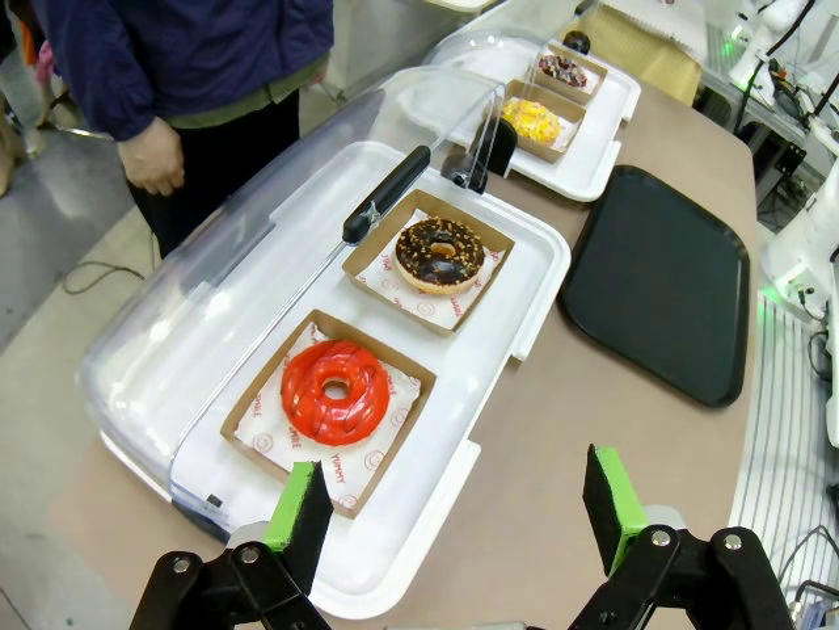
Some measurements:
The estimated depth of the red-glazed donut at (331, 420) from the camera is 36.8 cm.
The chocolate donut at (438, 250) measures 9.2 cm across.
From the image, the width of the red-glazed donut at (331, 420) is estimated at 9.0 cm.
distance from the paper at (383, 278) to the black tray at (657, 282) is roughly 34.8 cm
